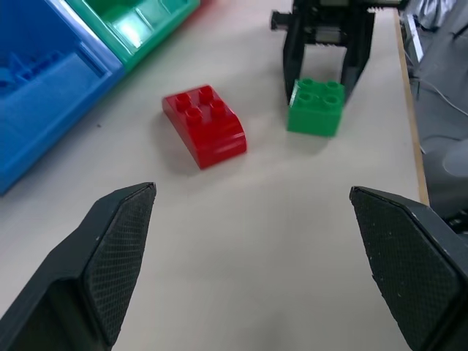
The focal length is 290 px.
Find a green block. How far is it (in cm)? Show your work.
Pixel: (317, 102)
Opposite edges: (289, 103), (341, 110)
Apparent size = √((341 − 289)² + (110 − 103)²) = 52 px
Physical size ≈ 3.3 cm
Distance = focal length × physical size / apparent size = 290 × 3.3 / 52 = 18.4 cm
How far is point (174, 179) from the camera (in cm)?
17.0
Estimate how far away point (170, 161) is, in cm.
17.8
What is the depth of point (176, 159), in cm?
17.9
